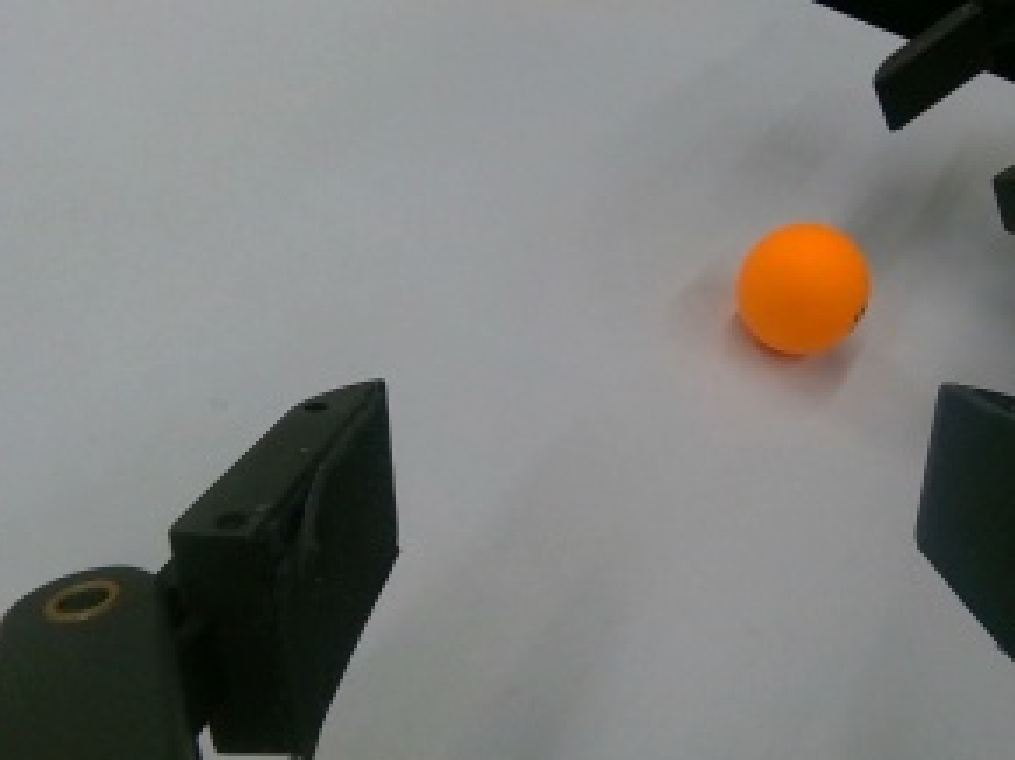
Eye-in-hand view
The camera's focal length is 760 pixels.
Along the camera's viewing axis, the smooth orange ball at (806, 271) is 22.2 centimetres out.
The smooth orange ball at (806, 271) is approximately 3.9 centimetres in width.
